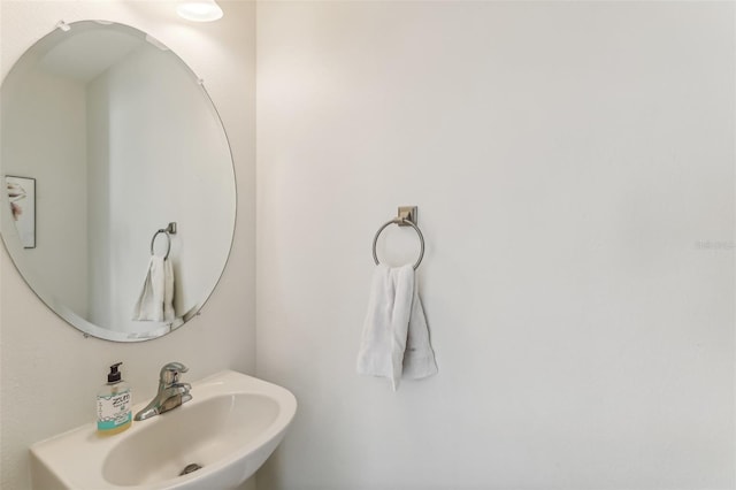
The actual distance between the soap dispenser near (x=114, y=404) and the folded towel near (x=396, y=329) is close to 71.8 cm.
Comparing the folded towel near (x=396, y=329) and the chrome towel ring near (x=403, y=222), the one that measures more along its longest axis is the folded towel.
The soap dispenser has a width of 8.5 cm.
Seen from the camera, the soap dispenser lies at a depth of 103.3 cm.
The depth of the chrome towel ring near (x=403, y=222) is 113.5 cm.
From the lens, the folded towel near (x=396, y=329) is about 106.8 cm away.
